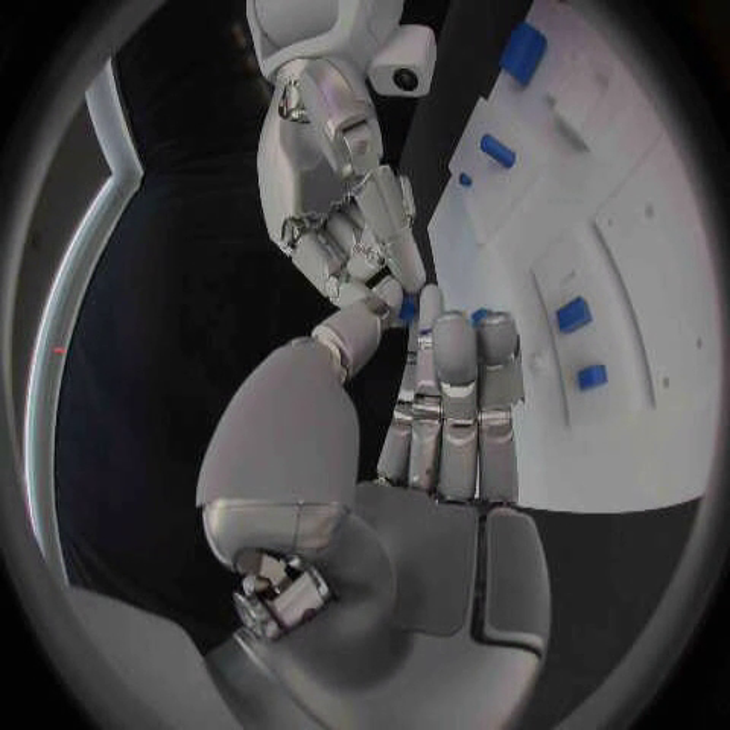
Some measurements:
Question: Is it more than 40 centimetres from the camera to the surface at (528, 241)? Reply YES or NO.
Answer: NO

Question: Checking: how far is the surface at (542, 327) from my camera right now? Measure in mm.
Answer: That's 139 millimetres.

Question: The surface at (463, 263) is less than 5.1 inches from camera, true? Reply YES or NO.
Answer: NO

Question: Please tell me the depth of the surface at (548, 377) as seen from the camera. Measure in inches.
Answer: Looks like 5.2 inches.

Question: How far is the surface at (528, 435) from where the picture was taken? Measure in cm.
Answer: I'd estimate 14.9 centimetres.

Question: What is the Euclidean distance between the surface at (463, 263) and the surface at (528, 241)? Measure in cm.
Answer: Estimated: 11.5 centimetres.

